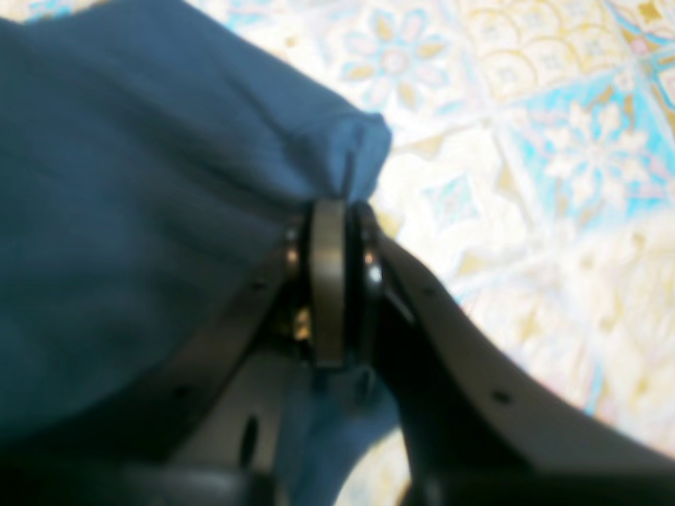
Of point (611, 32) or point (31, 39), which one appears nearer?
point (31, 39)

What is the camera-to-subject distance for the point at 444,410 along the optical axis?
6.4 centimetres

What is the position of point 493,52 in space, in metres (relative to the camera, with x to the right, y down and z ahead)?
(0.091, -0.117, 0.224)

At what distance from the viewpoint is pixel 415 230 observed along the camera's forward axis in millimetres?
199

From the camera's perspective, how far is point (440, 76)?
0.717 ft

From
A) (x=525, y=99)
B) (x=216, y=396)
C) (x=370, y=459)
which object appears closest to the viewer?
(x=216, y=396)

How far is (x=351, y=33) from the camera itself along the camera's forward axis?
22.2 centimetres

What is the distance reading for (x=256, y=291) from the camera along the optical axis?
0.084 meters

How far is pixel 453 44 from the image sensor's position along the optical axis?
224 millimetres

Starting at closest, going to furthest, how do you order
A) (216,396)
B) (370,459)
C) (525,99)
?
1. (216,396)
2. (370,459)
3. (525,99)

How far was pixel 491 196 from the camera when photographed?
0.204 m

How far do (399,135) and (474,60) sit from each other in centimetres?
6.7

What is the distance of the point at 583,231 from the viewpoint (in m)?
0.202

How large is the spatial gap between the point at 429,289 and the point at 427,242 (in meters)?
0.119

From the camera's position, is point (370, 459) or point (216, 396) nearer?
point (216, 396)

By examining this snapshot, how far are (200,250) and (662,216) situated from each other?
0.241 m

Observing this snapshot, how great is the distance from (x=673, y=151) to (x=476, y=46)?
12.6 centimetres

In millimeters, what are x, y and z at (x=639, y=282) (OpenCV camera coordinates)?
(157, 15, 198)

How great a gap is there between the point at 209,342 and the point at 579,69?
0.843 feet

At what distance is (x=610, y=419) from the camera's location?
0.184 m

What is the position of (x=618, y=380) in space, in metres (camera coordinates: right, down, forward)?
(0.139, 0.063, 0.188)

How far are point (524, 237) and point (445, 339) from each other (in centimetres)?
15.6
